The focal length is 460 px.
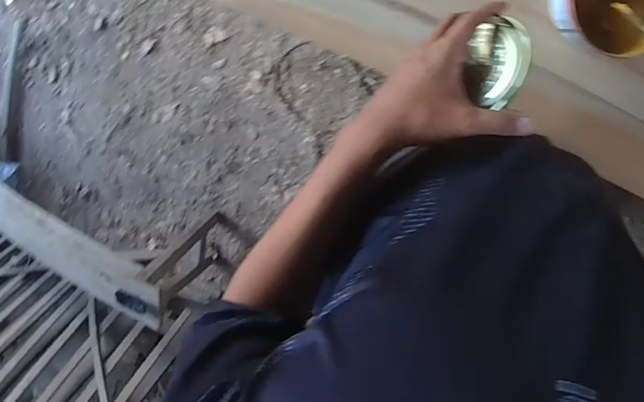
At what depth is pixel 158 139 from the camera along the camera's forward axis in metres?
1.690

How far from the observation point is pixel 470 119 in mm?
361

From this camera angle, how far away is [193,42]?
147.8cm

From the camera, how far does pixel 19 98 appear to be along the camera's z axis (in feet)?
6.320

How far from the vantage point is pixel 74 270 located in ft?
4.522

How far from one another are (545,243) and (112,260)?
1422 mm

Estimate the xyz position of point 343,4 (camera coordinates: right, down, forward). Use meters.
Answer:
(0.020, -0.233, 0.508)

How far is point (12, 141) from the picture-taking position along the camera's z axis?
205.6cm

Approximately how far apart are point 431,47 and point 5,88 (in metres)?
2.404

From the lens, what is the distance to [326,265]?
0.396m

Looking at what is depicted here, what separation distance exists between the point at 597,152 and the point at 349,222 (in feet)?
1.041

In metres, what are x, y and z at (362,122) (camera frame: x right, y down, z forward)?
(0.034, -0.066, 0.380)

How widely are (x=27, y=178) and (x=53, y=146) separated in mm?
385

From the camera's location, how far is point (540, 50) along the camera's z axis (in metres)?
0.454

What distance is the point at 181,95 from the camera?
158.8cm

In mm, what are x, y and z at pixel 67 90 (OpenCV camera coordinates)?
(-1183, -444, 1802)
